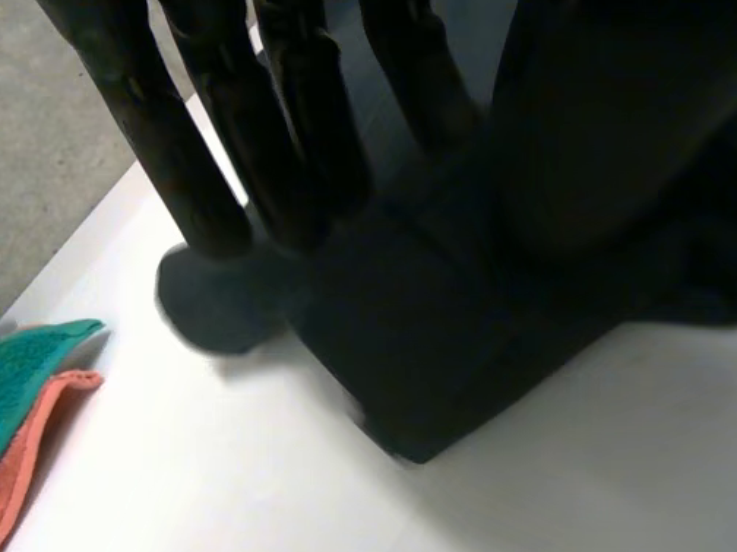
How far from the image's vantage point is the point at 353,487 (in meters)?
0.16

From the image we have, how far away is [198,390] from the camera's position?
224mm

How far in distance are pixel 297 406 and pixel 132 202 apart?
371 millimetres

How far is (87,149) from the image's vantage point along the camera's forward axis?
56.3cm

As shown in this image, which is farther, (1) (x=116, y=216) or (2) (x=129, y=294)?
(1) (x=116, y=216)

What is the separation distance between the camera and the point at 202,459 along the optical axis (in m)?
0.20

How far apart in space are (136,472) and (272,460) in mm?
68

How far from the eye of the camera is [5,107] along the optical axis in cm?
51.9

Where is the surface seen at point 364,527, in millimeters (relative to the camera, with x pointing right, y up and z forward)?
(-1, -68, 156)

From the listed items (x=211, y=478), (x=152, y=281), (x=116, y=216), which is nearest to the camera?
(x=211, y=478)

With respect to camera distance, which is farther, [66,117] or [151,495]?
[66,117]

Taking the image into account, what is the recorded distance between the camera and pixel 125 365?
268mm

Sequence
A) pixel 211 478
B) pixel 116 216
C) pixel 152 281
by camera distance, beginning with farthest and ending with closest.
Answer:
1. pixel 116 216
2. pixel 152 281
3. pixel 211 478

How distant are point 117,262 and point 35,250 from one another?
261 mm

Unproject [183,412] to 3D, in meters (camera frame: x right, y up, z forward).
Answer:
(-0.071, -0.052, 0.221)

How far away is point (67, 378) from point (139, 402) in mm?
45

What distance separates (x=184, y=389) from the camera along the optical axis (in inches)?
9.02

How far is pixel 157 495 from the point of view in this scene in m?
0.20

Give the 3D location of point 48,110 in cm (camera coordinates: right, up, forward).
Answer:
(-30.1, 15.6, 53.8)

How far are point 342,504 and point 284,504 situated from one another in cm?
1.9

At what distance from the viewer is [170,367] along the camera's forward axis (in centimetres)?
24.5

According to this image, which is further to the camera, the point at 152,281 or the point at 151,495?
the point at 152,281

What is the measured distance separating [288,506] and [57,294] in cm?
37.7
